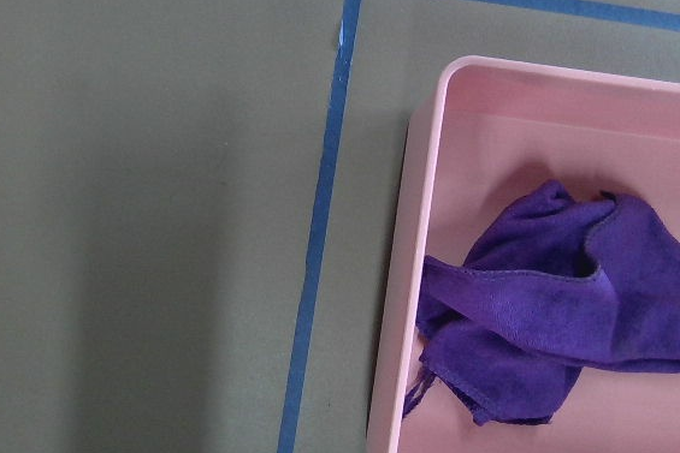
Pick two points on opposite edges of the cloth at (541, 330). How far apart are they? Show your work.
Physical size ~ 14.7 cm
Edges: (541, 186), (541, 423)
Size in the image = 423 - 186 = 237 px
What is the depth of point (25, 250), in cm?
35.1
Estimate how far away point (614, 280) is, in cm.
32.9
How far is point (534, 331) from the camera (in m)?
0.304
